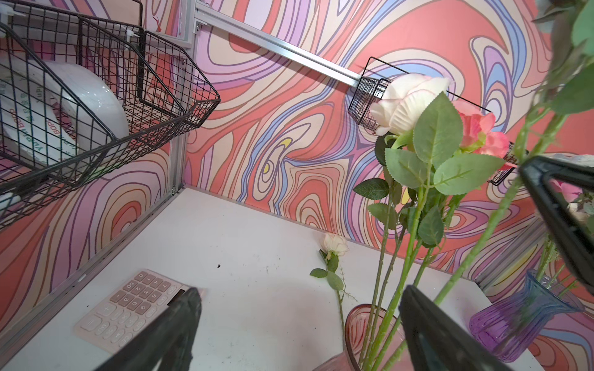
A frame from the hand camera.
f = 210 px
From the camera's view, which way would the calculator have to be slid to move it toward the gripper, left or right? right
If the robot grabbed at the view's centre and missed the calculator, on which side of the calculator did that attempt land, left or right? right
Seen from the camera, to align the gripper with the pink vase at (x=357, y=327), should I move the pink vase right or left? left
